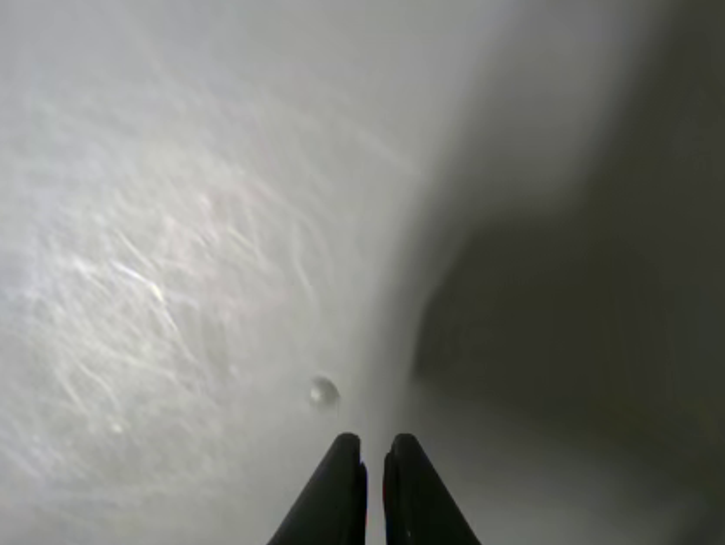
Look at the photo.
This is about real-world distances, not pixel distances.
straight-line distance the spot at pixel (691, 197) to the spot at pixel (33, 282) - 13 cm.
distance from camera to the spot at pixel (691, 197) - 10 cm.
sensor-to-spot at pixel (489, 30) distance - 10 cm.
